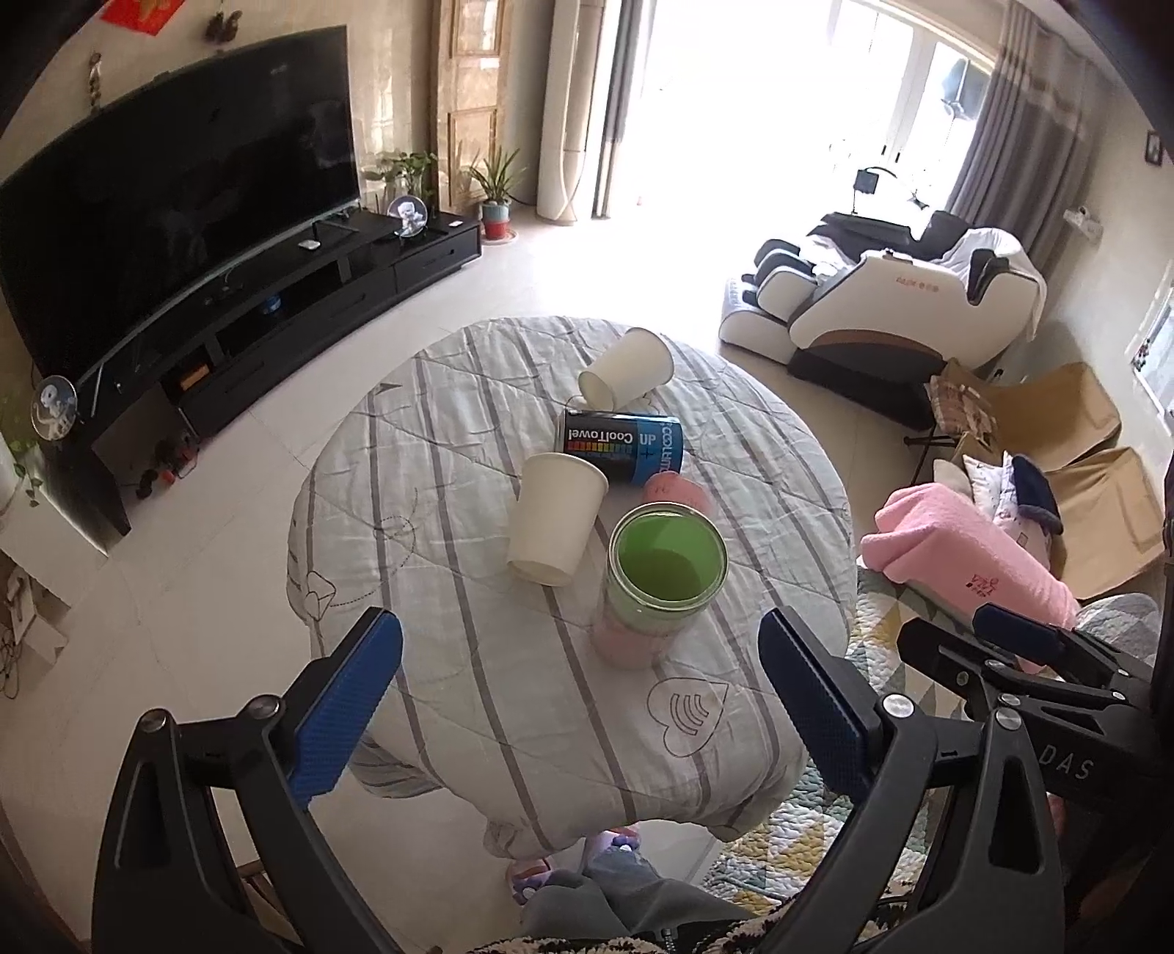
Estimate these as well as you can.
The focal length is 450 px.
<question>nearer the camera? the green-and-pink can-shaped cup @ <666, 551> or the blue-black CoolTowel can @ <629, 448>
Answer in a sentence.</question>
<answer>Weighing the green-and-pink can-shaped cup @ <666, 551> against the blue-black CoolTowel can @ <629, 448> for camera distance, the nearer is the green-and-pink can-shaped cup.</answer>
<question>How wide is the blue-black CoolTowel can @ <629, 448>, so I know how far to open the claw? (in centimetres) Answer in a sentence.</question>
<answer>The real-world width of the blue-black CoolTowel can @ <629, 448> is close to 6.0 cm.</answer>
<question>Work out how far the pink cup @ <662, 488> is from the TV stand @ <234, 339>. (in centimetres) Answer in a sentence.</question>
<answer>The pink cup @ <662, 488> and the TV stand @ <234, 339> are 163.0 cm apart.</answer>
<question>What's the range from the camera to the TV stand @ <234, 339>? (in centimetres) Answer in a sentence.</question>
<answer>From the viewpoint of this photo, the TV stand @ <234, 339> is 121.2 cm away.</answer>
